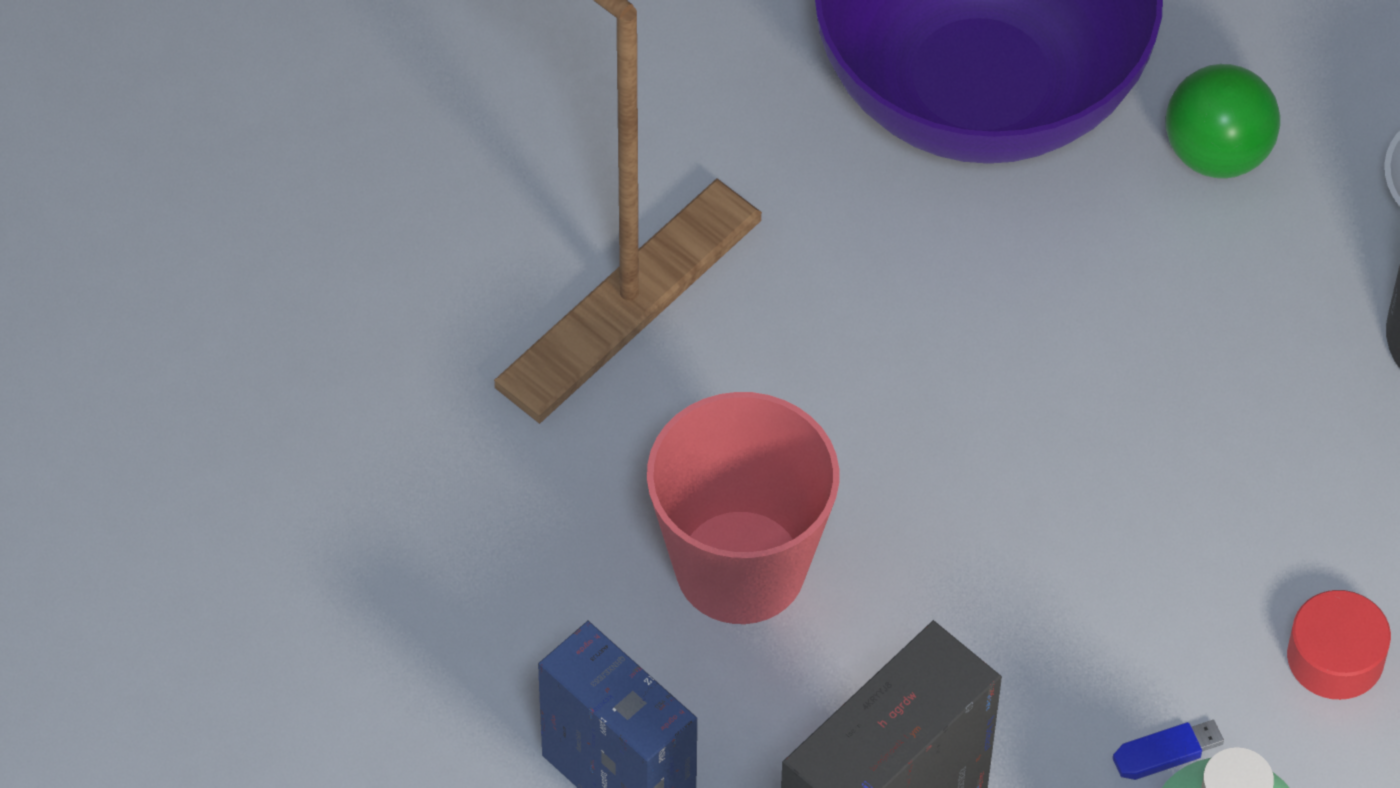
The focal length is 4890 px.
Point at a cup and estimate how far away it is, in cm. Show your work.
Position in the image: (742, 501)
Edges: (693, 605), (773, 396)
Apparent size = √((773 - 693)² + (605 - 396)²) = 224 px
True size ≈ 10.7 cm
Distance from the camera = focal length · true size / apparent size = 4890 · 10.7 / 224 = 233.6 cm
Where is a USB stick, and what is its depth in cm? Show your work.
Position in the image: (1166, 749)
Edges: (1116, 766), (1219, 731)
Apparent size = √((1219 - 1116)² + (766 - 731)²) = 109 px
True size ≈ 5.2 cm
Distance from the camera = focal length · true size / apparent size = 4890 · 5.2 / 109 = 233.3 cm
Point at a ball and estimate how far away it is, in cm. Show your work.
Position in the image: (1222, 121)
Edges: (1166, 121), (1279, 121)
Apparent size = 1279 - 1166 = 113 px
True size ≈ 5.5 cm
Distance from the camera = focal length · true size / apparent size = 4890 · 5.5 / 113 = 238.0 cm
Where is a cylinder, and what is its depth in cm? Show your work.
Position in the image: (1338, 644)
Edges: (1325, 697), (1352, 592)
Apparent size = √((1352 - 1325)² + (697 - 592)²) = 108 px
True size ≈ 5.1 cm
Distance from the camera = focal length · true size / apparent size = 4890 · 5.1 / 108 = 230.9 cm
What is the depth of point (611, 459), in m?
2.354
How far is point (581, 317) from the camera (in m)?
2.382
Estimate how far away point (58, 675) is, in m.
2.291
